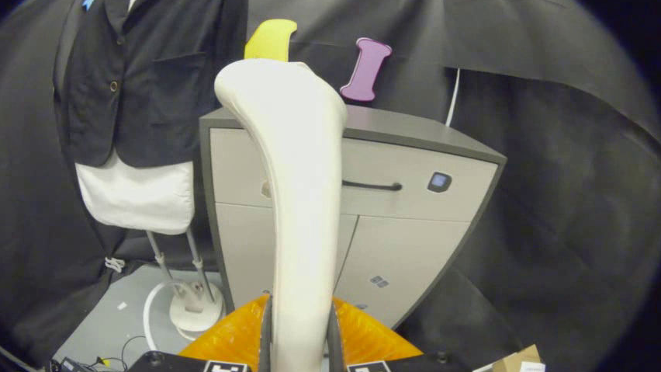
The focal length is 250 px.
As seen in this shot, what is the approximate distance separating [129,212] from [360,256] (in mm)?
522

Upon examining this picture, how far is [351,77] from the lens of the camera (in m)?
0.891

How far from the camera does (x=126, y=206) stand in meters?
0.411

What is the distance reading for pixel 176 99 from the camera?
37.7 cm

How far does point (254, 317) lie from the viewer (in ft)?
0.341

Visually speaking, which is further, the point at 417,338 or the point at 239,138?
the point at 417,338

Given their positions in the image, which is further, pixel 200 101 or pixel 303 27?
pixel 303 27

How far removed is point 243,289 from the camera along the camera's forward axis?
539mm

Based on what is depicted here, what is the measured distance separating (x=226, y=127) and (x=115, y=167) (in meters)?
0.303

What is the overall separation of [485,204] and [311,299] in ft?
1.503

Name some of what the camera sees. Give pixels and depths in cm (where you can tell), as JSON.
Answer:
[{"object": "cream-white garment steamer", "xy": [297, 210]}, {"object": "grey cabinet", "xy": [406, 195], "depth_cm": 42.1}, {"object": "black jacket", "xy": [150, 63], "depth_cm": 32.6}, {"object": "white shirt", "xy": [138, 195], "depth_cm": 41.2}]

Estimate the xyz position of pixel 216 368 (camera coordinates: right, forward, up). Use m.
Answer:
(-0.035, 0.053, -0.068)

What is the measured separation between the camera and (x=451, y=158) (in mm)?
386

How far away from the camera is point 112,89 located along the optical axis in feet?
1.033

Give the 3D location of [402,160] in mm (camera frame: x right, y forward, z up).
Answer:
(115, 386, 47)

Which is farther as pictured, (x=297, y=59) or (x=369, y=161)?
(x=297, y=59)

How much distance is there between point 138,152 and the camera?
0.385m

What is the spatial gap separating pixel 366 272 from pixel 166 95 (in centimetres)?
59.4
